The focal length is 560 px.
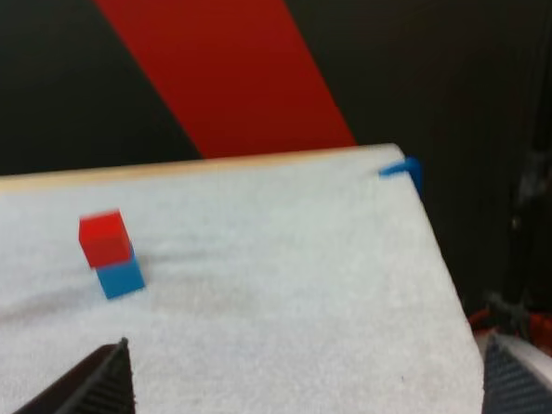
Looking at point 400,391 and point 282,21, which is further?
point 282,21

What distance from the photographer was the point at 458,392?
44.7cm

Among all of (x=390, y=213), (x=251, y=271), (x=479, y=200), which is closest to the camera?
(x=251, y=271)

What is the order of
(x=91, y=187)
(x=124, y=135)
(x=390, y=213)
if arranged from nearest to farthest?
(x=390, y=213) → (x=91, y=187) → (x=124, y=135)

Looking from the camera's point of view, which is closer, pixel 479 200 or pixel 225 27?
pixel 225 27

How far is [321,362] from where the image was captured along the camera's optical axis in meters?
0.483

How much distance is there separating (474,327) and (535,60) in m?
0.636

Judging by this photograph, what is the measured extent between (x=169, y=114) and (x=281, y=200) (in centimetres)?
46.1

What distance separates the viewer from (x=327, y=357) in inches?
19.18

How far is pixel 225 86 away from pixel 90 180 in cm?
36.4

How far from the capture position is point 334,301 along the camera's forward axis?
0.543 m

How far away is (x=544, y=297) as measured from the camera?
1.315m

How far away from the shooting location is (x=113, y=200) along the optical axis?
73.2 cm

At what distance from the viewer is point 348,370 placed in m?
0.474

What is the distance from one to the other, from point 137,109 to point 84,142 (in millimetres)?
126

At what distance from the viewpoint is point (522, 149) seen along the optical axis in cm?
93.7

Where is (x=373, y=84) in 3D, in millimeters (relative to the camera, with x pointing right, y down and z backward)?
(180, -227, -1059)

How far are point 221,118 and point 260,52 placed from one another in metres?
0.147

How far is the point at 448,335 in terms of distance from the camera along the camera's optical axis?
49.6cm

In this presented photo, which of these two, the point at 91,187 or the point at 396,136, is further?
the point at 396,136

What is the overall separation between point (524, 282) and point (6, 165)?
1001mm

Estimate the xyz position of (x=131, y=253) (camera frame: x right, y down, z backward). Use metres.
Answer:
(-0.143, 0.047, -0.561)

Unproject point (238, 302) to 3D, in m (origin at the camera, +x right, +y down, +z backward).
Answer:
(-0.037, 0.094, -0.554)
